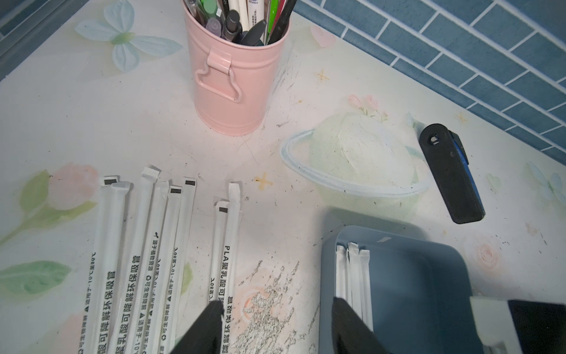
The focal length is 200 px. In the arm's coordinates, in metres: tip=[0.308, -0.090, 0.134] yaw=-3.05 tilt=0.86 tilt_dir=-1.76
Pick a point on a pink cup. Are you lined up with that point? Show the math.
Pink cup: at (234, 70)
Where the gripper would land, going straight down: (239, 283)
Error right in the image ≈ -0.027 m
Error up in the image ≈ 0.164 m
Image right, in the arm's axes = (cos(yaw), sin(yaw)) = (cos(-3.05), sin(-3.05)) = (-0.996, -0.091)
Image up, in the arm's axes = (-sin(yaw), cos(yaw)) = (0.091, -0.996)
Move = error right * image right + error up * image up = -0.027 * (-0.996, -0.091) + 0.164 * (0.091, -0.996) = (0.042, -0.161) m
Target = tip + move = (0.308, -0.090) + (0.042, -0.161) = (0.350, -0.251) m
Length of the move = sqrt(0.042^2 + (-0.161)^2) = 0.166 m
Lined up (within 0.02 m)? 0.166 >= 0.02, so no
